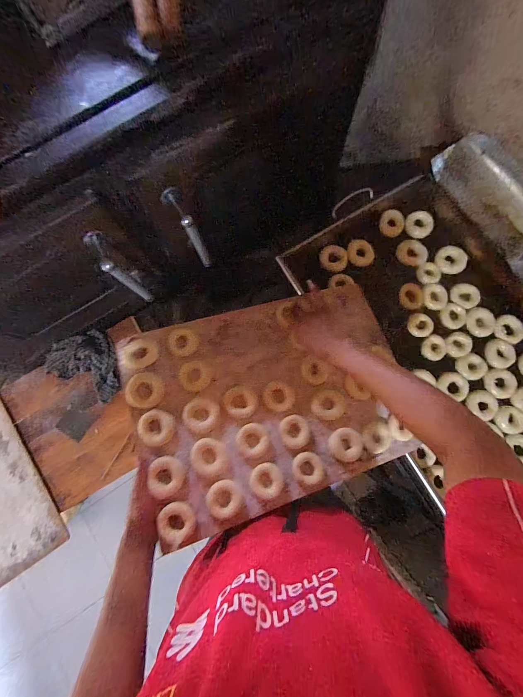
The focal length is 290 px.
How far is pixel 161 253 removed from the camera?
2.661 ft

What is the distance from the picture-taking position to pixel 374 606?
0.281 metres

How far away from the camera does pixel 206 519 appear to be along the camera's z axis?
54.3cm

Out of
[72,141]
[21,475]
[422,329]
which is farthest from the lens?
[21,475]

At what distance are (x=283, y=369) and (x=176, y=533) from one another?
1.217ft

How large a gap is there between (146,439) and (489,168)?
101.3 centimetres

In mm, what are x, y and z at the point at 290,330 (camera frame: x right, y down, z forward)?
(66, -41, 650)

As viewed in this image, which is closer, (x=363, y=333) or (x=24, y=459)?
(x=363, y=333)

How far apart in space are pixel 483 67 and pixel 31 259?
1131mm

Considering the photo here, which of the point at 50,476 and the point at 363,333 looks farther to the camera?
the point at 50,476

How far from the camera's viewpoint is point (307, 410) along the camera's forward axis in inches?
24.79

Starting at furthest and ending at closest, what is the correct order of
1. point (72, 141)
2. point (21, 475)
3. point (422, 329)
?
point (21, 475)
point (422, 329)
point (72, 141)

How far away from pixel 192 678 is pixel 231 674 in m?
0.035

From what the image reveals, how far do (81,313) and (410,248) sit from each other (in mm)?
991

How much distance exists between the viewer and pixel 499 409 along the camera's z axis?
0.731 meters

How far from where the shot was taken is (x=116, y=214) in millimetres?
678

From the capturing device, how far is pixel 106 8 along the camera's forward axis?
18.26 inches

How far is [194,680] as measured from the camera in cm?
25.1

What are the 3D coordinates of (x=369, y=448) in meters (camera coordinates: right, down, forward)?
(0.234, 0.216, 0.626)

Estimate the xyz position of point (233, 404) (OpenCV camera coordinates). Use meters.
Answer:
(-0.058, 0.118, 0.613)

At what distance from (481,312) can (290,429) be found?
60.9 centimetres

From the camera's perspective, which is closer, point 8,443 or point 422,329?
point 422,329

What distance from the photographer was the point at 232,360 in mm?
638
